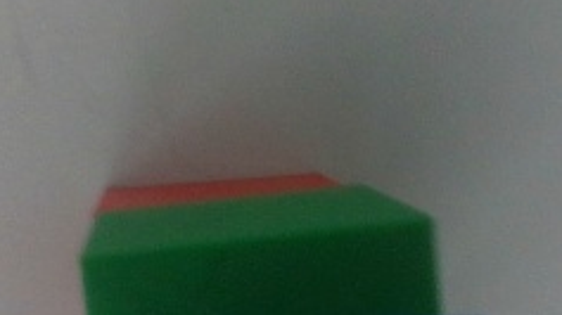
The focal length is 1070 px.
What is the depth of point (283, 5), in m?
0.239
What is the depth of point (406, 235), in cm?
15.3
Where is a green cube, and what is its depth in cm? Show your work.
Pixel: (318, 254)
Edge pixels: (81, 263), (432, 250)
Size in pixels = √((432 − 81)² + (263 − 250)²) = 351 px
True size ≈ 4.8 cm
Distance from the camera = focal length × true size / size in pixels = 1070 × 4.8 / 351 = 14.6 cm
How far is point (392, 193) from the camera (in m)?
0.247
